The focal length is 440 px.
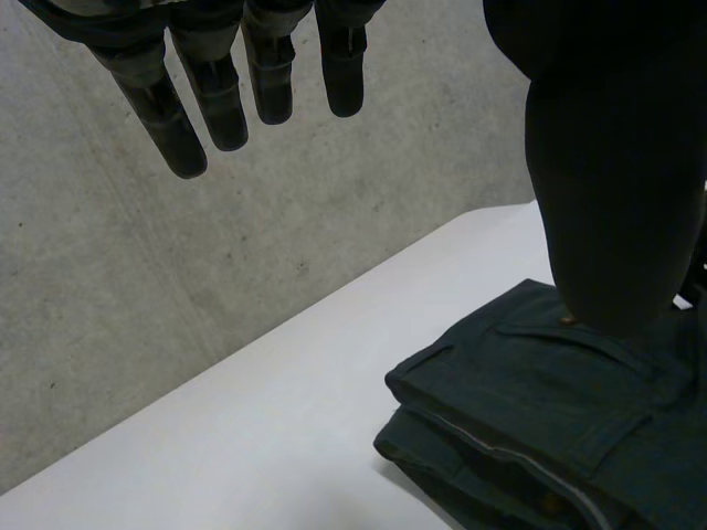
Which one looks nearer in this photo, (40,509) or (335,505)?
(335,505)

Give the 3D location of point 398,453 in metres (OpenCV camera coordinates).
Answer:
(0.031, 0.131, 0.307)

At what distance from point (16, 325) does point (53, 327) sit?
0.140ft

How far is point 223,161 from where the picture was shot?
2.385 ft

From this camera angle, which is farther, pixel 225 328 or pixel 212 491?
pixel 225 328

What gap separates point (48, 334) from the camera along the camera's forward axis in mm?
608

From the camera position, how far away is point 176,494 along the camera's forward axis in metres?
0.420

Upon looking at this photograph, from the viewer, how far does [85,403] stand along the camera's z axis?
63.4 centimetres

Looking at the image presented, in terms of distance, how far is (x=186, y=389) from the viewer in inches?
26.54

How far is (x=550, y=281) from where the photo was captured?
52.5cm

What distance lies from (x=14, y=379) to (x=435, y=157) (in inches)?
33.53

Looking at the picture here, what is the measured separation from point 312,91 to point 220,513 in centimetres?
69.8

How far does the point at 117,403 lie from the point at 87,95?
0.459 meters

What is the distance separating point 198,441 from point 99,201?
15.04 inches

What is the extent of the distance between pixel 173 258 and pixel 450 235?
0.522m

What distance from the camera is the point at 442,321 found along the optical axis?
0.540 m

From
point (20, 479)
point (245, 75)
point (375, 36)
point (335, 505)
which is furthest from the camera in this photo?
point (375, 36)

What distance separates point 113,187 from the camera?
2.110 feet

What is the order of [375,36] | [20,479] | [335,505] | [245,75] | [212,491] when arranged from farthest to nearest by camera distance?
1. [375,36]
2. [245,75]
3. [20,479]
4. [212,491]
5. [335,505]

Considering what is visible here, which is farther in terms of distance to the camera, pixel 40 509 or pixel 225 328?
pixel 225 328

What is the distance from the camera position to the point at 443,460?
0.290 meters

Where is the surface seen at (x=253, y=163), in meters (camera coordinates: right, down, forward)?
(-0.176, -0.182, 0.754)

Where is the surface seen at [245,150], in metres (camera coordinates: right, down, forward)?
(-0.187, -0.203, 0.745)
